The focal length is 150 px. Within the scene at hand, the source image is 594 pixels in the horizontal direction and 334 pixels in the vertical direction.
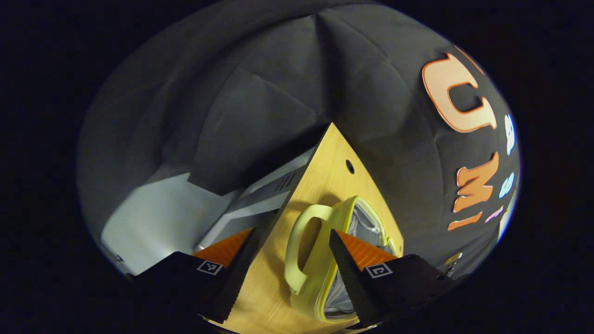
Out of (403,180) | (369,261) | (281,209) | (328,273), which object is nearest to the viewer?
(369,261)

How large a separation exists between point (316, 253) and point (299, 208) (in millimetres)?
95

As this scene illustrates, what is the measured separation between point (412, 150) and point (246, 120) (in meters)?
0.692

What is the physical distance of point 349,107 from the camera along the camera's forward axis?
0.476 m

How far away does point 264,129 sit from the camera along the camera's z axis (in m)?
0.606

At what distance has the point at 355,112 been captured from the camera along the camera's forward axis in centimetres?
47.8

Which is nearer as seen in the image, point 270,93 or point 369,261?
point 369,261

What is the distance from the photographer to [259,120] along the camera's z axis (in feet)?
1.865

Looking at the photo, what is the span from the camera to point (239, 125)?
0.573 metres

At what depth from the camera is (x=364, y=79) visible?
0.369 meters

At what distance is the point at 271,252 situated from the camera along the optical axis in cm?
17.5

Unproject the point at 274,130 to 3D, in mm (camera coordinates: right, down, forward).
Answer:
(-92, -195, 612)

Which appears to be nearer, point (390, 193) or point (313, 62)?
point (313, 62)

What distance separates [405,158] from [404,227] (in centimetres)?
64.3

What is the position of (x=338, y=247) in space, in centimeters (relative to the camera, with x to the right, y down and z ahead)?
(3.8, 7.9, 11.4)

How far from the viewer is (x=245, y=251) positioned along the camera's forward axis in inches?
3.79

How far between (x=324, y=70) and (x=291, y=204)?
1.622 ft

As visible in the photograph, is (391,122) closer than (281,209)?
No

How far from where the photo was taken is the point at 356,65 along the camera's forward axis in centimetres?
33.7

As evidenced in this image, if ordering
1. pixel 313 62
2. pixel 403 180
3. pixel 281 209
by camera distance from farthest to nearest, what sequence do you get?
pixel 403 180 → pixel 313 62 → pixel 281 209

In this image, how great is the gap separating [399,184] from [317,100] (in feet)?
1.868

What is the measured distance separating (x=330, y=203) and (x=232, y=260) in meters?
0.278

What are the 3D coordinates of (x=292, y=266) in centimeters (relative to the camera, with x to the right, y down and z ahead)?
(-0.5, 14.1, 15.2)
